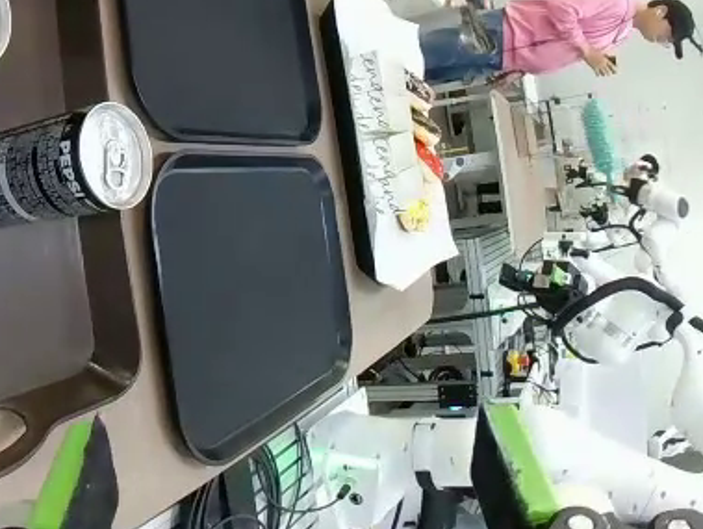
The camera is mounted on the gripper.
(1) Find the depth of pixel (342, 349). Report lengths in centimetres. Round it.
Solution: 80cm
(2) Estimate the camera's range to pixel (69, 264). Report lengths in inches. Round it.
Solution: 16in
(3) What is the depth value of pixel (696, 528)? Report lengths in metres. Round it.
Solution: 0.09m
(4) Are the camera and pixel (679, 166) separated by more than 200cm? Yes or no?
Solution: Yes
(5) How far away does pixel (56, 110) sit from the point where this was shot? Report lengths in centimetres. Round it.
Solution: 41cm
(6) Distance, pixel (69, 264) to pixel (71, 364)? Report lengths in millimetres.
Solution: 66mm
